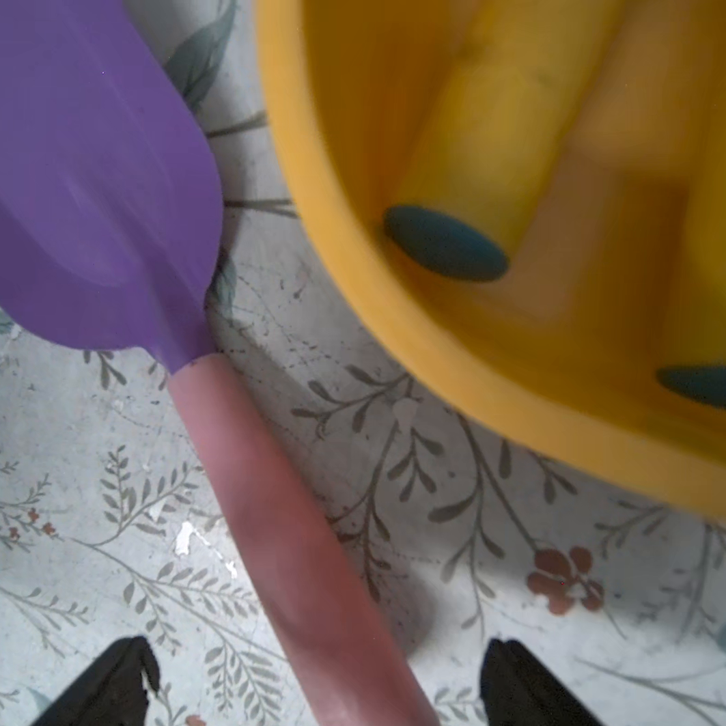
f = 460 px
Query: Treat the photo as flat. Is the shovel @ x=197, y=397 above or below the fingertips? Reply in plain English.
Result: In the photo, the shovel @ x=197, y=397 is above the fingertips.
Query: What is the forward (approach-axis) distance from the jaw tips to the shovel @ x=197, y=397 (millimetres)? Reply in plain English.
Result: To be level with the shovel @ x=197, y=397, the gripper must still advance 44 mm.
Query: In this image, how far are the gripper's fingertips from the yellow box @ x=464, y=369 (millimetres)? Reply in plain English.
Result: The gap between the jaw tips and the yellow box @ x=464, y=369 is about 71 mm.
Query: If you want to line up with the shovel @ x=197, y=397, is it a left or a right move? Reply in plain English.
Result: To line up with the shovel @ x=197, y=397, the gripper must shift left.
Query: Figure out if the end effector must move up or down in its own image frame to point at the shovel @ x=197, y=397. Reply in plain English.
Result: To point right at the shovel @ x=197, y=397, the image-frame shift for the gripper is up.
